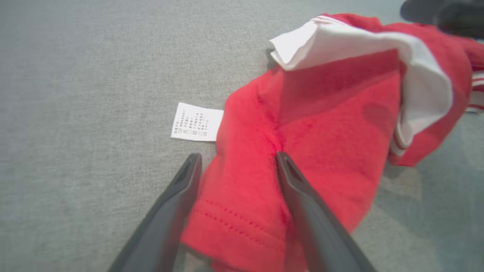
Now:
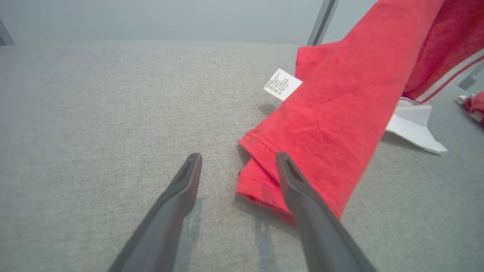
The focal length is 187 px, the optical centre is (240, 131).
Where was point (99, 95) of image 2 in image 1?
[95, 32]
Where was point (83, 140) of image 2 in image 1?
[79, 76]
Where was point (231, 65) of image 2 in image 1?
[243, 7]
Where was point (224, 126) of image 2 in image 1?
[237, 66]
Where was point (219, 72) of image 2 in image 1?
[229, 12]
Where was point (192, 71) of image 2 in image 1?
[199, 10]
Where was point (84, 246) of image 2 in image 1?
[84, 182]
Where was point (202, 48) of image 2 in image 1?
out of view
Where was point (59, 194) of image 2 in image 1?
[54, 129]
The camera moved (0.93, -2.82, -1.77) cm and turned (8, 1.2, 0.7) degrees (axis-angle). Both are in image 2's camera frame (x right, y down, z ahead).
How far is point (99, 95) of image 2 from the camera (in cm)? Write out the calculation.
Match in image 1: (95, 32)
Lens distortion: too large to triangulate
Estimated depth ≈ 19.2 cm
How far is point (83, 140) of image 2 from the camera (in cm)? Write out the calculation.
Match in image 1: (79, 76)
Lens distortion: too large to triangulate
Estimated depth ≈ 15.3 cm
